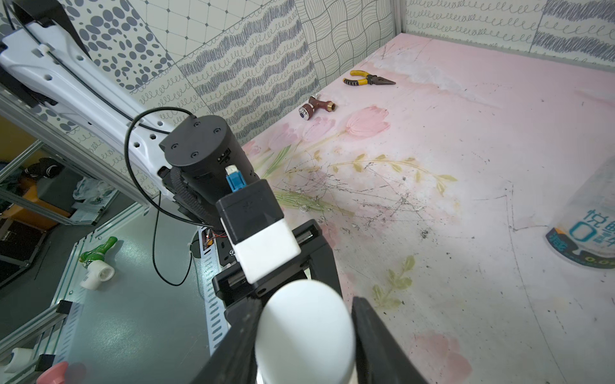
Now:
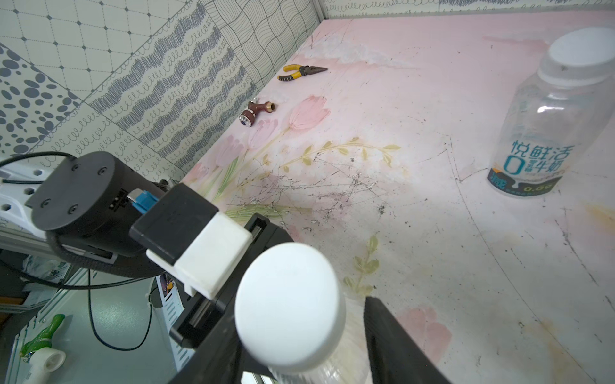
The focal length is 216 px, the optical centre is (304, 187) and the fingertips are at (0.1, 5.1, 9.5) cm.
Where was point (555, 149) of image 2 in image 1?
out of view
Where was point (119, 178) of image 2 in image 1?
[227, 139]
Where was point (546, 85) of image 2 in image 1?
out of view
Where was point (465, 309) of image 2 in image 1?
[491, 351]
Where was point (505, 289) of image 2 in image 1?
[539, 347]
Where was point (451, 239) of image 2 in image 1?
[491, 282]
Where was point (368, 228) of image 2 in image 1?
[407, 247]
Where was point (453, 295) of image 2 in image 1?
[482, 335]
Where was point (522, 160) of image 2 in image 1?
[594, 230]
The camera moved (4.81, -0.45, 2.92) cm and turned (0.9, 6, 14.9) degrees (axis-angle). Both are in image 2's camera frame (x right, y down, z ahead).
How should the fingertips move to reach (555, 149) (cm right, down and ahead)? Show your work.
In image 1: out of view, so can't triangulate
Estimated depth ≈ 19.0 cm
Right of the camera ≈ 22.2 cm
Down from the camera ≈ -3.1 cm
From the fingertips = (right, down, depth) − fingertips = (22.2, -3.1, 19.0) − (0.1, 5.1, 9.5) = (22.1, -8.2, 9.5) cm
Between the fingers? no
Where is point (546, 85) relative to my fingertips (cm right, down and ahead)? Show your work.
In image 1: out of view, so can't triangulate
Estimated depth ≈ 17.4 cm
Right of the camera ≈ 19.6 cm
Down from the camera ≈ -7.7 cm
From the fingertips = (right, down, depth) − fingertips = (19.6, -7.7, 17.4) − (0.1, 5.1, 9.5) = (19.5, -12.8, 7.9) cm
Between the fingers? no
